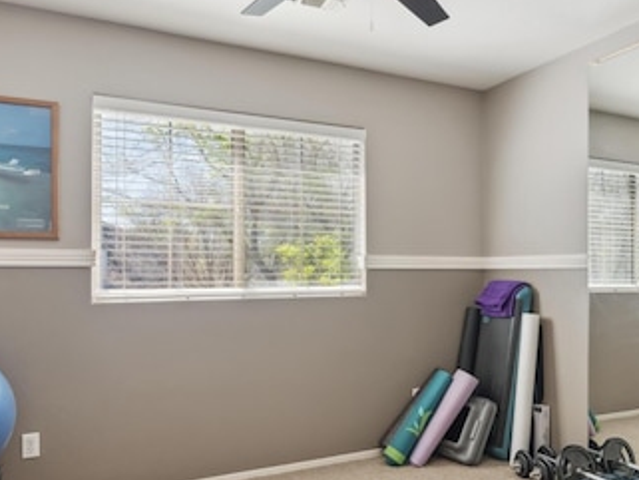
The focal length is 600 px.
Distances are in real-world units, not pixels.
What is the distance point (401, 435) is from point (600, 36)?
270 cm

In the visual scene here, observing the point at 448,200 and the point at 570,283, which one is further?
the point at 448,200

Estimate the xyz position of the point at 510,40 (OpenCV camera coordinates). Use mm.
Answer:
(1141, -1175, 3489)

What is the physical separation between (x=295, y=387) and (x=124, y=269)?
1.23m

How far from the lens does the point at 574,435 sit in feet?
11.4

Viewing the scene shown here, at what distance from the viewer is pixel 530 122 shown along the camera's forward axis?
3.95 metres

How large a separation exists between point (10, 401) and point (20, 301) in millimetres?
657

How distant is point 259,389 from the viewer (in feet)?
12.1

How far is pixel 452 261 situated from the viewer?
4.25 metres

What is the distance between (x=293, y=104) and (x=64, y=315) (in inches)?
70.8

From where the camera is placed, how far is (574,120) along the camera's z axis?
3564mm

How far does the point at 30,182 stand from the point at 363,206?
1910 millimetres

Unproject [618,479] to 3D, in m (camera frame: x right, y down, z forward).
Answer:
(1.62, 1.30, 3.02)

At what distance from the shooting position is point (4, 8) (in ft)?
10.8

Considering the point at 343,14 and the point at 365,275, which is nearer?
the point at 343,14

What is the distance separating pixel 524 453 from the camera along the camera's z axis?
3.42 meters

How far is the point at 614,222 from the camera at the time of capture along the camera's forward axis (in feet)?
10.9

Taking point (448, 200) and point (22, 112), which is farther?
point (448, 200)

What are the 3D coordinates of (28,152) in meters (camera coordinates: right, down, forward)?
(-1.44, -0.43, 3.28)

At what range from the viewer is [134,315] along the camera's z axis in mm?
3443

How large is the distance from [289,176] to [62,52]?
1.37 meters
